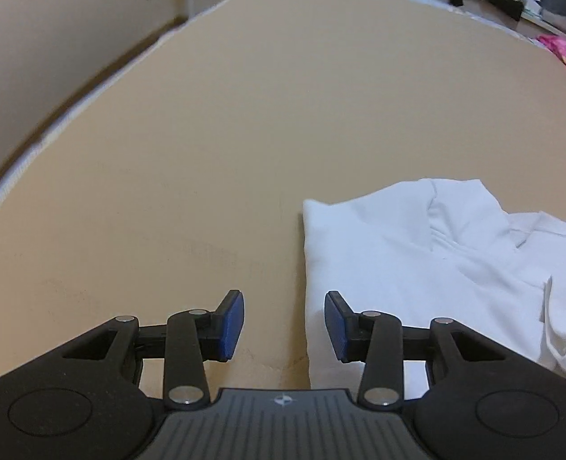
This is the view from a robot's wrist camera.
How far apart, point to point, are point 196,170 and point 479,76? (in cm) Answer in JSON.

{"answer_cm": 59.4}

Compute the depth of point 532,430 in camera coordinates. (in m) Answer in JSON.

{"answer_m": 0.040}

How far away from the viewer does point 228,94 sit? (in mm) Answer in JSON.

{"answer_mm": 411}

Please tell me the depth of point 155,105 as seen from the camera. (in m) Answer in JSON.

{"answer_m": 0.393}

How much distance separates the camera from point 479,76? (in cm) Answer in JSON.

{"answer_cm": 54.2}

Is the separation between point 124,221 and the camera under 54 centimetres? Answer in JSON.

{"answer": true}

